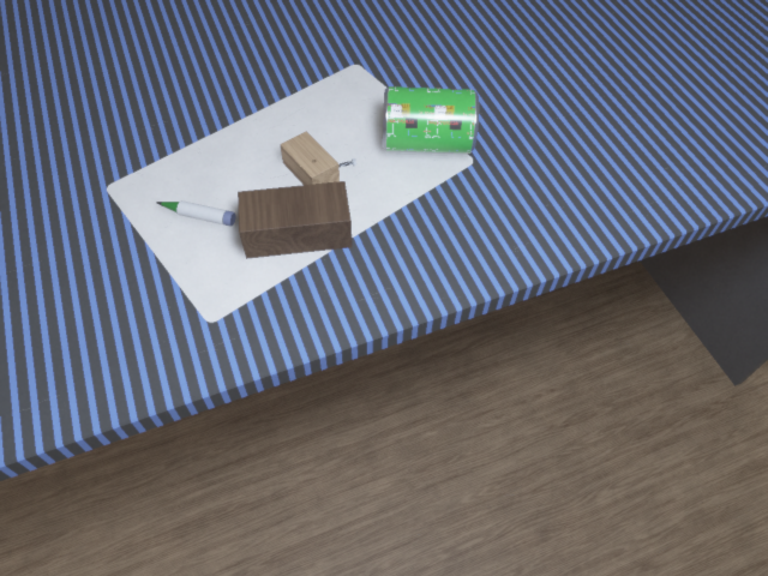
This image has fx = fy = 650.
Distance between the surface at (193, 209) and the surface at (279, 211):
11.0 centimetres
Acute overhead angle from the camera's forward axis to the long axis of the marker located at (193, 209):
77°
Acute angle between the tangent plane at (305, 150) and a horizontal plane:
0°
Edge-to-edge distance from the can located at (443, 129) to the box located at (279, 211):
8.6 centimetres
